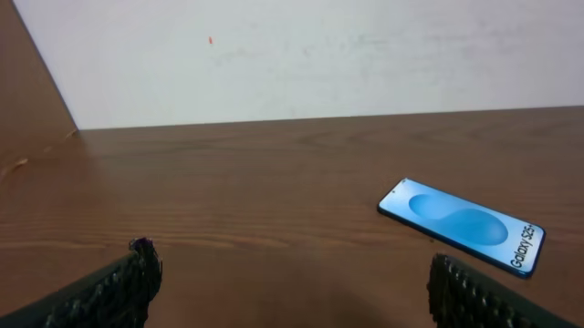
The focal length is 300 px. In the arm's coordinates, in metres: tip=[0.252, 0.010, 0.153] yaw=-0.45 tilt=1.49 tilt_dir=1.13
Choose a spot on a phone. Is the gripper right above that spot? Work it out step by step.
Phone: at (491, 235)
Spot straight below the gripper: below the picture
Gap right in the picture ≈ 0.194 m
Gap up in the picture ≈ 0.159 m
Picture right, in the arm's axes = (cos(yaw), sin(yaw)) = (cos(-0.45), sin(-0.45)) = (0.900, -0.435)
Picture up, in the arm's axes = (-sin(yaw), cos(yaw)) = (0.435, 0.900)
Move = gap right × picture right + gap up × picture up = 0.194 × (0.900, -0.435) + 0.159 × (0.435, 0.900) = (0.244, 0.059) m
Goal = tip + move = (0.252, 0.010) + (0.244, 0.059) = (0.496, 0.069) m
Distance to move = √(0.244² + 0.059²) = 0.251 m
Lined up (within 0.02 m)? 0.251 ≥ 0.02, so no
